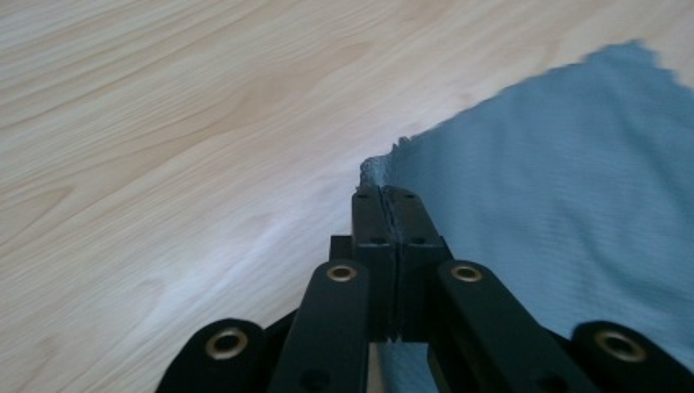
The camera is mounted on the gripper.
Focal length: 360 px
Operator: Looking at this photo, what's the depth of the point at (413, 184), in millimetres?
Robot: ~162 mm
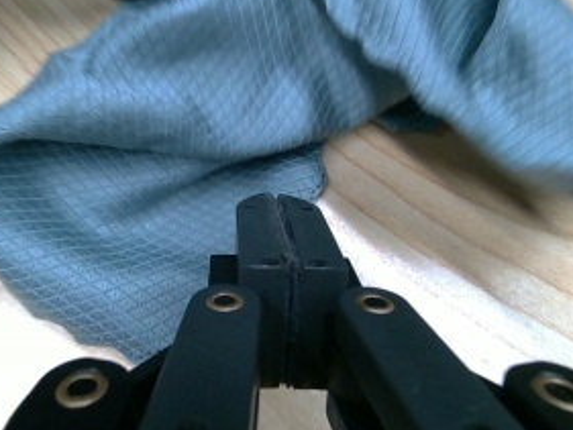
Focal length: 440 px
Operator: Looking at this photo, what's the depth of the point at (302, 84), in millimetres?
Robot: ~121 mm
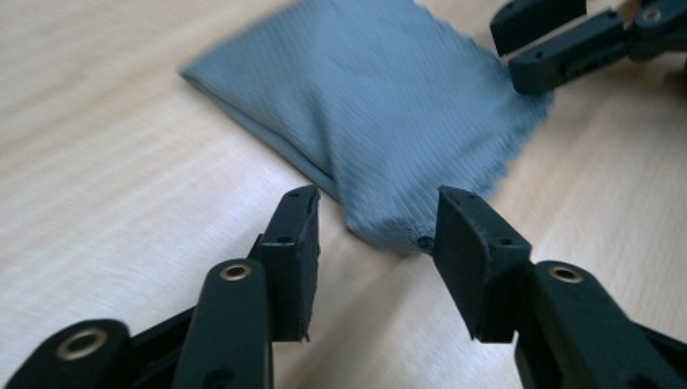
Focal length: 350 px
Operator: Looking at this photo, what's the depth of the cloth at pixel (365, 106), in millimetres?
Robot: ~147 mm
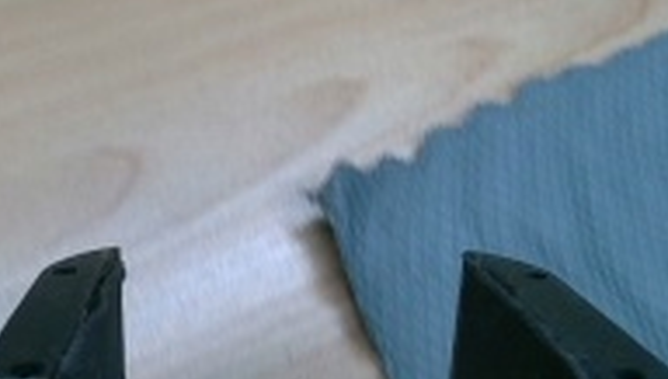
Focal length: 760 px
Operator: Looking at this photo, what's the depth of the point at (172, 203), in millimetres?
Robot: ~138 mm
